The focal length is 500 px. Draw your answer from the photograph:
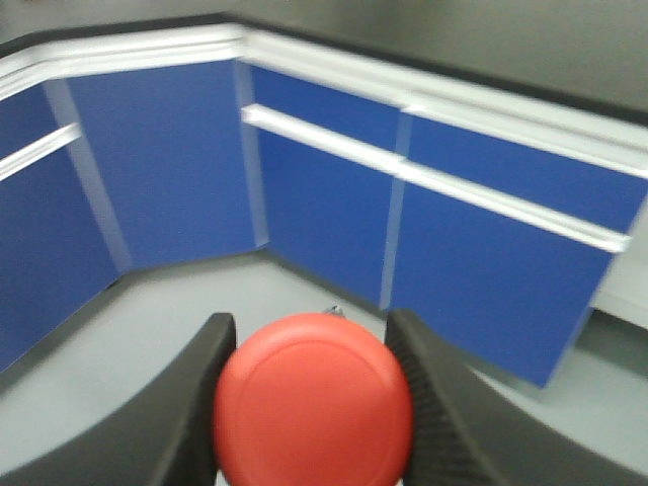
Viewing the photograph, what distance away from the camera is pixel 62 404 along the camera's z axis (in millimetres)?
1240

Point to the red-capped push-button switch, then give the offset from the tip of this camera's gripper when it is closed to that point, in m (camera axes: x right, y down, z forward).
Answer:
[312, 400], offset (0.000, 0.005, -0.024)

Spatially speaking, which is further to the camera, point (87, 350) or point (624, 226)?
point (87, 350)

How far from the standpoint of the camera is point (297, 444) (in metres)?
0.09

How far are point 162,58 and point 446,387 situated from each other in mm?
1065

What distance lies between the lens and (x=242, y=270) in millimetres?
1547

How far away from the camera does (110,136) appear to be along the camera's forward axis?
112.6 centimetres

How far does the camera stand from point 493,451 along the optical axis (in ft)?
0.22

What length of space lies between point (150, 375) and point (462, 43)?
1.06m

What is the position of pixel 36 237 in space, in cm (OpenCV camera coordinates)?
(-61.7, 3.8, 112.6)

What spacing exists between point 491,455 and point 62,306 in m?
1.36

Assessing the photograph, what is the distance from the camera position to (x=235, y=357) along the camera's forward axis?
0.10m

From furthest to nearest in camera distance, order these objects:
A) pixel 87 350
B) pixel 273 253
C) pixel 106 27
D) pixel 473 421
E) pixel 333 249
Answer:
1. pixel 273 253
2. pixel 87 350
3. pixel 333 249
4. pixel 106 27
5. pixel 473 421

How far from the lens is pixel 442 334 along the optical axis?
1.18 m

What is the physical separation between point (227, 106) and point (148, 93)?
167mm

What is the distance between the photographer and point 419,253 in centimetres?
107.4

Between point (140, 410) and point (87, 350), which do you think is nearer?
point (140, 410)

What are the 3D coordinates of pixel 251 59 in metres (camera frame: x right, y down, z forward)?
(-0.125, -0.330, 1.024)
